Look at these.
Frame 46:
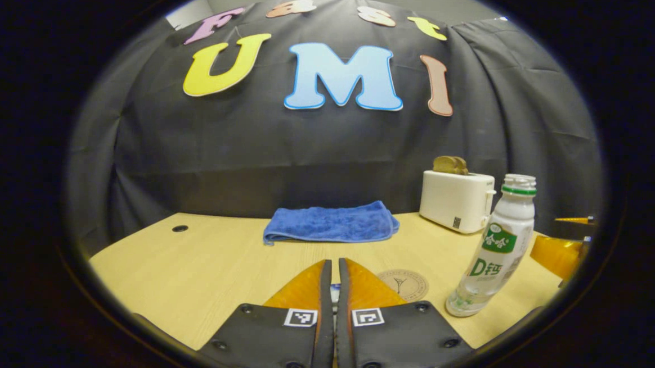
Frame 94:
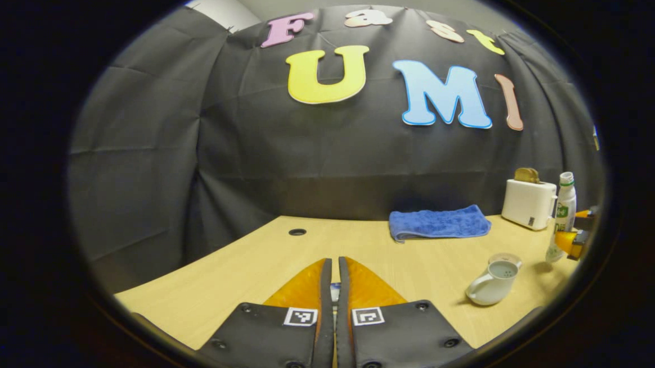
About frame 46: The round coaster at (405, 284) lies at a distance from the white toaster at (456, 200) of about 299 millimeters.
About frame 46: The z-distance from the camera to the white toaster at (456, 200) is 386 millimeters.
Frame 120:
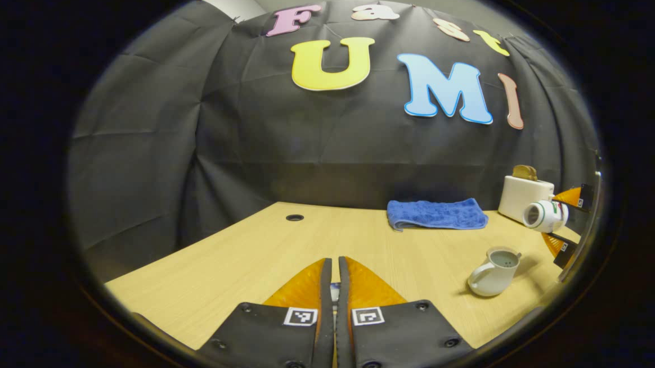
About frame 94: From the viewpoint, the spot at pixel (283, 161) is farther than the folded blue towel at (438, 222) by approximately 173 millimeters.
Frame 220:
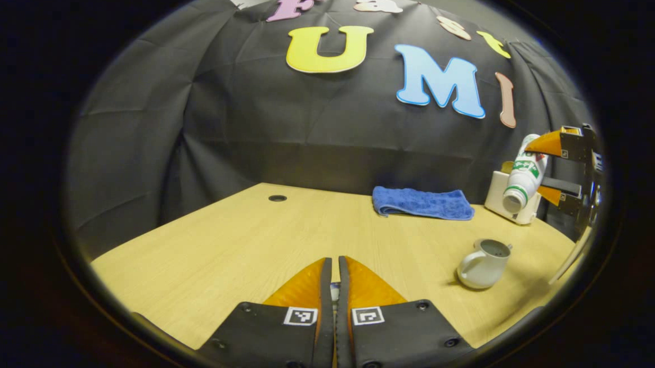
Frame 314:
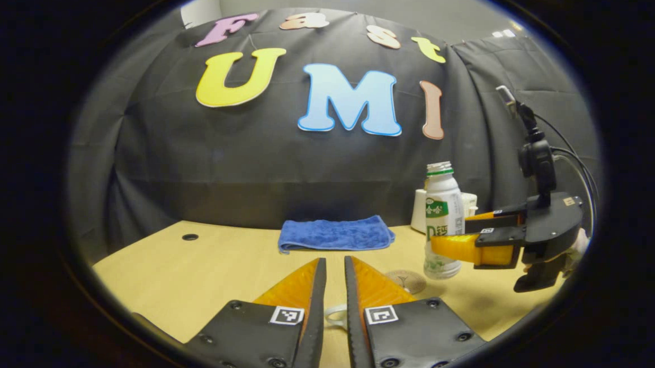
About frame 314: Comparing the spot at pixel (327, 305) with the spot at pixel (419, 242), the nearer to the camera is the spot at pixel (327, 305).
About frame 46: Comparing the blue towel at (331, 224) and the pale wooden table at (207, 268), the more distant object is the blue towel.
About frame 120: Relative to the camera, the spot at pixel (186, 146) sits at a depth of 620 millimeters.
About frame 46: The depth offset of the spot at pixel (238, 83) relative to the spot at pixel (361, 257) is 126 millimeters.
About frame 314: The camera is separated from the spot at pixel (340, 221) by 650 millimeters.
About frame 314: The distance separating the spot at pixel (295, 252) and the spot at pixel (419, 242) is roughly 388 millimeters.
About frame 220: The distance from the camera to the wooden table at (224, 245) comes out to 269 millimeters.
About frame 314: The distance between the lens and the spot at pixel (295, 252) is 462 millimeters.
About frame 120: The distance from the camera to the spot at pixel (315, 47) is 560 millimeters.
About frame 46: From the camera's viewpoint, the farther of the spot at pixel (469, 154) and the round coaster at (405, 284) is the spot at pixel (469, 154).
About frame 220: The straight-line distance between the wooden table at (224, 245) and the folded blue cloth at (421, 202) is 546 millimeters.
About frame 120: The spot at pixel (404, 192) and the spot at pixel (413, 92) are 440 millimeters apart.
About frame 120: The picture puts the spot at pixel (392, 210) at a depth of 580 millimeters.
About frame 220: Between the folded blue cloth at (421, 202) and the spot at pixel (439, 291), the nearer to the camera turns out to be the spot at pixel (439, 291).
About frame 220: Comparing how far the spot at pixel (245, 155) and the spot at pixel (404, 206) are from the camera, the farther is the spot at pixel (245, 155).
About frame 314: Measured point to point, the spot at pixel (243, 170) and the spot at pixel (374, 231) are 494 millimeters apart.
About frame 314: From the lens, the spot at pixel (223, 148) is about 543 millimeters away.
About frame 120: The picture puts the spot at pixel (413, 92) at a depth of 528 millimeters.
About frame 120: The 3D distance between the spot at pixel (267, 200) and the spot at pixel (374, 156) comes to 490 millimeters.
